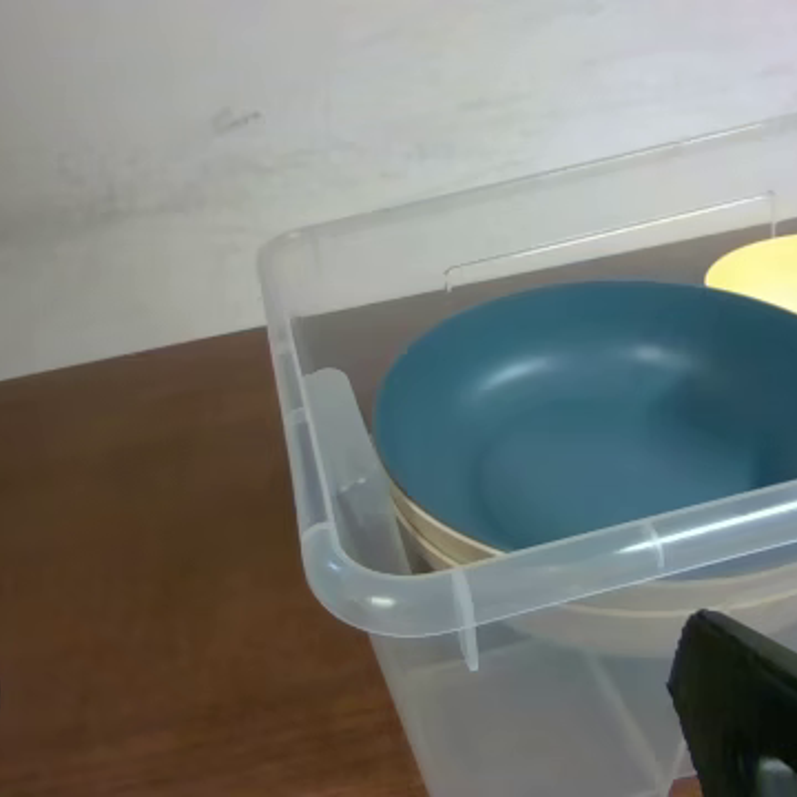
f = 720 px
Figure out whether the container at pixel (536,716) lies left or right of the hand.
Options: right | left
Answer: right
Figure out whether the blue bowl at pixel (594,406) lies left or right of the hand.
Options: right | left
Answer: right
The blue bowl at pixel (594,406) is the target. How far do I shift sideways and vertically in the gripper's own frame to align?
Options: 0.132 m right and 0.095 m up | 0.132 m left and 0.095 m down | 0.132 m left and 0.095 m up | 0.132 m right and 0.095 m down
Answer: 0.132 m right and 0.095 m down
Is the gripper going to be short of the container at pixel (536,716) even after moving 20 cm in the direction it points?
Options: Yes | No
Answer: No
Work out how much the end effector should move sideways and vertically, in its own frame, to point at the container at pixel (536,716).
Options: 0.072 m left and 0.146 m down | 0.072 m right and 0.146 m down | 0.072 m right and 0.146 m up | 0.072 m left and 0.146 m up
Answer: 0.072 m right and 0.146 m down
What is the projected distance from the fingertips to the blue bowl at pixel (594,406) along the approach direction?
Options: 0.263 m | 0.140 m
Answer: 0.263 m
